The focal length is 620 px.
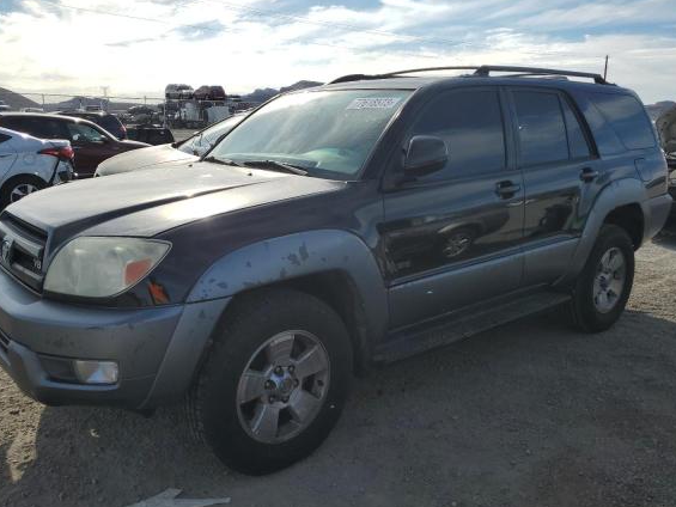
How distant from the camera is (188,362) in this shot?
253cm

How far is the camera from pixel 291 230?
2.79m

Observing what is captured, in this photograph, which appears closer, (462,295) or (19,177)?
(462,295)

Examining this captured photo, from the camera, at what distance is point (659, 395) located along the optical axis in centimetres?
383

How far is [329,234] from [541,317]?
294 centimetres

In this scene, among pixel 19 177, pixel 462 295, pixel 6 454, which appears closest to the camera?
pixel 6 454

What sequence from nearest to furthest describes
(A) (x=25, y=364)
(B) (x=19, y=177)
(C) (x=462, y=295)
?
(A) (x=25, y=364)
(C) (x=462, y=295)
(B) (x=19, y=177)

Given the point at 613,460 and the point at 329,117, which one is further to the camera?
the point at 329,117

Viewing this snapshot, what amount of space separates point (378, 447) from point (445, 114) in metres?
1.89

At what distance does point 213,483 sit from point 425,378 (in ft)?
5.39

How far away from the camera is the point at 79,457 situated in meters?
3.02

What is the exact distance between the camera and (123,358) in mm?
2424

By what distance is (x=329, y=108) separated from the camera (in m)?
3.76

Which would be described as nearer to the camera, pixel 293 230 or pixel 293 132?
pixel 293 230

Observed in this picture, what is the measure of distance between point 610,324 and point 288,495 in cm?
320

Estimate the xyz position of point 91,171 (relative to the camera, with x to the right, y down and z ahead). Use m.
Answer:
(-4.72, -1.57, 11.77)

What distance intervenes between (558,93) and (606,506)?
2832 millimetres

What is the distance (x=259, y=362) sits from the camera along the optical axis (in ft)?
9.18

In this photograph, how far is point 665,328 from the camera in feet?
16.4

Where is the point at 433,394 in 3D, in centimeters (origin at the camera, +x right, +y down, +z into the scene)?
(58, 86, 377)

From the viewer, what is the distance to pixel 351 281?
2997mm

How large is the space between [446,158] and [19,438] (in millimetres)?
2646

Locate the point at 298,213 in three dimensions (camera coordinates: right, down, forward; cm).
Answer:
(-18, -18, 285)
